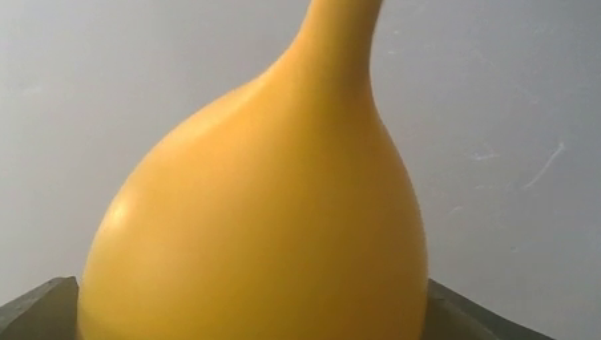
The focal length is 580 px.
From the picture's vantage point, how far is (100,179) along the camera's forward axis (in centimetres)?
60.7

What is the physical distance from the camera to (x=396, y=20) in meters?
0.578

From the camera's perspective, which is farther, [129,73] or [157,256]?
[129,73]

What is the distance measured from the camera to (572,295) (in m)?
0.665

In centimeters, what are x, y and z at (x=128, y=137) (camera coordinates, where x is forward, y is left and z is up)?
(59.7, 18.2, 3.4)

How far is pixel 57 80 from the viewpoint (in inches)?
22.81

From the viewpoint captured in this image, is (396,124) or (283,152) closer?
(283,152)

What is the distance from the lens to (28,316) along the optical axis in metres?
0.105

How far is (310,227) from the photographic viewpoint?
0.092m

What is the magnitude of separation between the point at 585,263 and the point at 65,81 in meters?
0.592

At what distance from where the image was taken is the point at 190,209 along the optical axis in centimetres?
9.2

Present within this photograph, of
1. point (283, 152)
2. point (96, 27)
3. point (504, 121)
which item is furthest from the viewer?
point (504, 121)

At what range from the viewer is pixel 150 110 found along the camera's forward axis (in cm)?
59.1

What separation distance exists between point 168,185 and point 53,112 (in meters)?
0.550

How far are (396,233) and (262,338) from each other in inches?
1.17

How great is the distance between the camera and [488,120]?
0.609m

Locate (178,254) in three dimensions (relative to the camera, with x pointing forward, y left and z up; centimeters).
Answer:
(9.3, 2.0, -1.4)

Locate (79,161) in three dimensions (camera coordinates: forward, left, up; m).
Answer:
(0.601, 0.238, 0.009)

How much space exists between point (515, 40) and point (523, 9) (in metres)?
0.029

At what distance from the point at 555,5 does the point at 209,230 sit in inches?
23.02

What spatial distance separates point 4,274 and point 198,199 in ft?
2.097

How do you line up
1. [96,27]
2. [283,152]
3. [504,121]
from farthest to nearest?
[504,121] > [96,27] > [283,152]

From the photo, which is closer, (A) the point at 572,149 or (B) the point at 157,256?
(B) the point at 157,256
